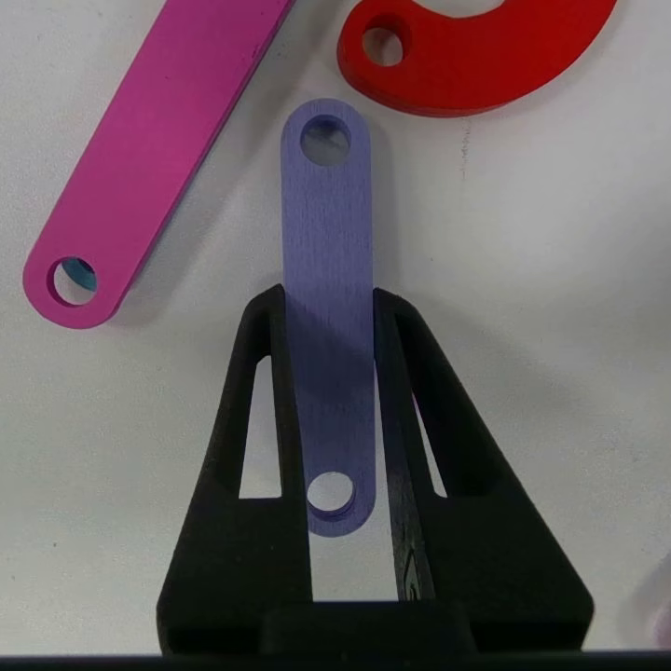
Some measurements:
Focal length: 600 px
Input: Whats the length of the purple strip near (x=327, y=280)
Output: 9 cm
Input: check: width of the purple strip near (x=327, y=280) < 3.3 cm? Reply YES or NO.
Output: YES
Input: The pink strip near (x=151, y=158) — depth?
Output: 12 cm
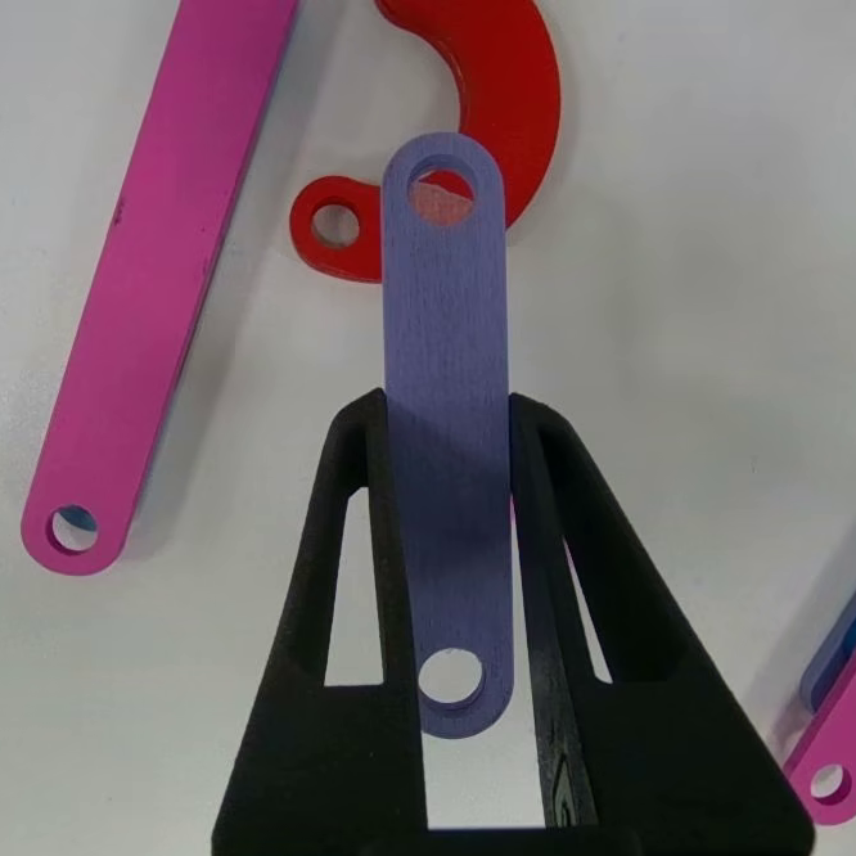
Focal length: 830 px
Input: The red curve — depth?
Output: 16 cm
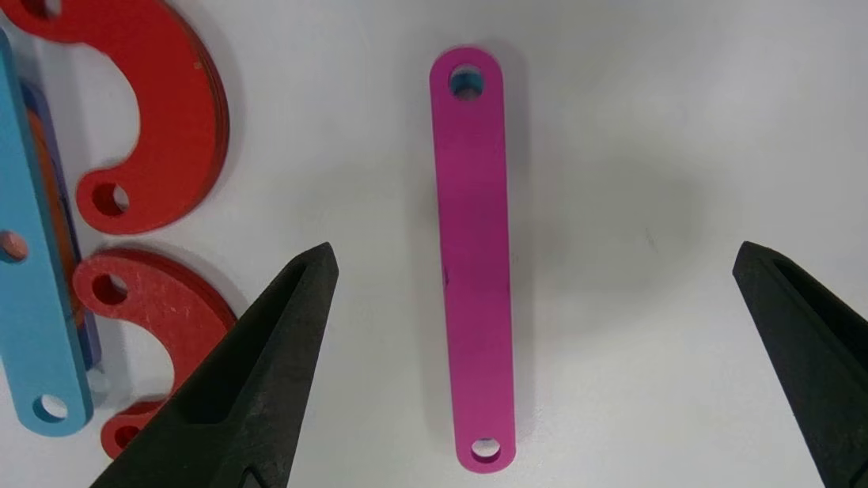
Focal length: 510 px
Input: The pink strip — depth?
Output: 15 cm
